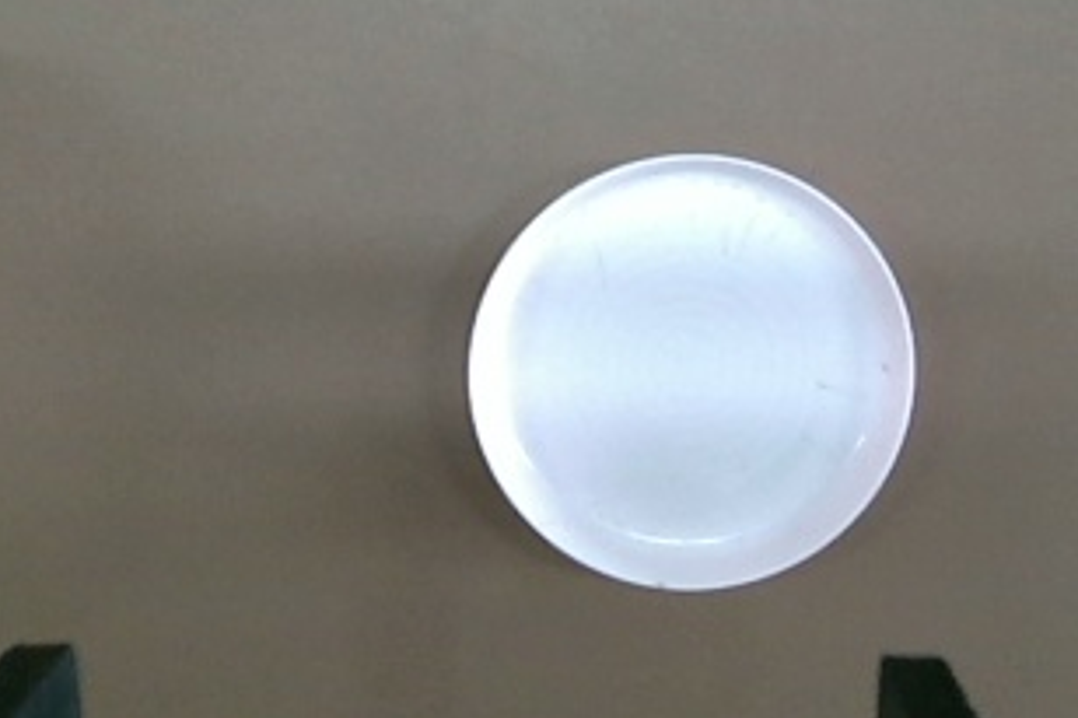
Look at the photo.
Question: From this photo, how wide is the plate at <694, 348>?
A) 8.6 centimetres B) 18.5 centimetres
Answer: B)

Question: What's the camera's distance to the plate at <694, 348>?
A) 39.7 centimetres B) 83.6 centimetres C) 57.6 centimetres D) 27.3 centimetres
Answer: C)

